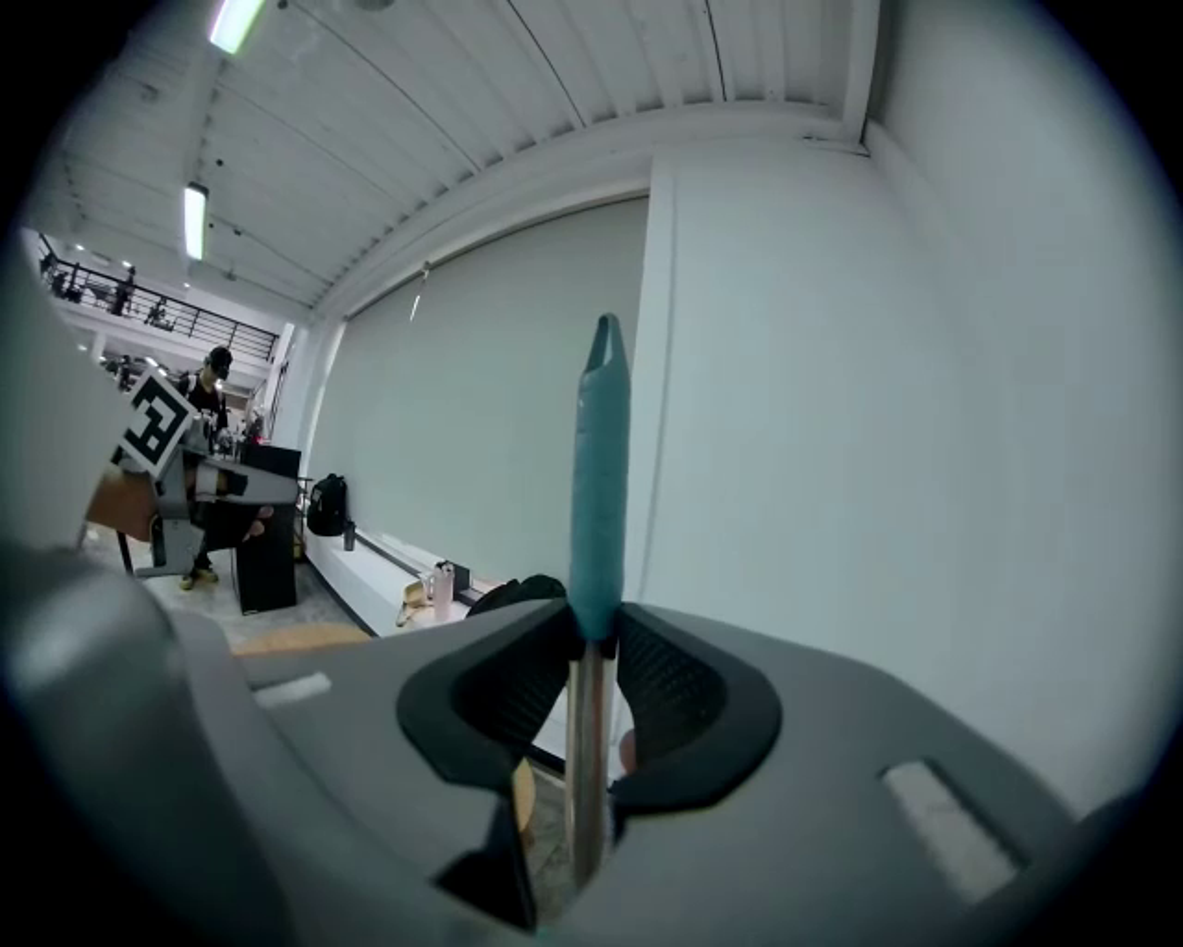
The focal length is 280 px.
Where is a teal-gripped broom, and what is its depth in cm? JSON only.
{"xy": [597, 463], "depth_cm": 9.5}
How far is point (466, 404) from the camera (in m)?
1.296
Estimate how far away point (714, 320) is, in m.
0.703
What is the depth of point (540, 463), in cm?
110.1
